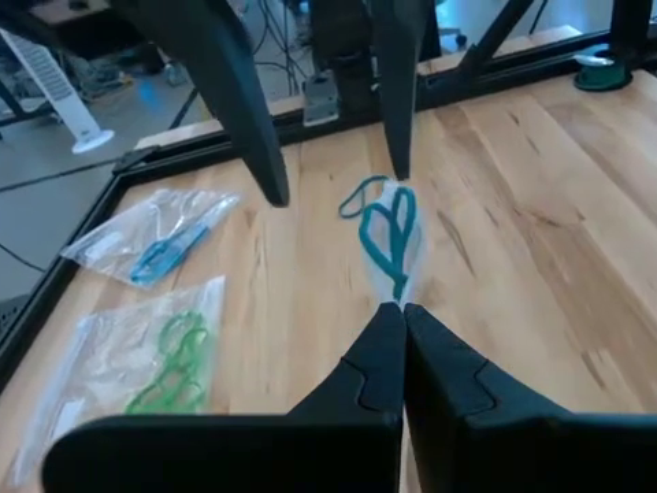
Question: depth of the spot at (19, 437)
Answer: 0.368 metres.

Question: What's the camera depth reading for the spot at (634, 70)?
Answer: 0.526 metres.

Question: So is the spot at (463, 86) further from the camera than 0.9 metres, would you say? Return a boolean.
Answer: False

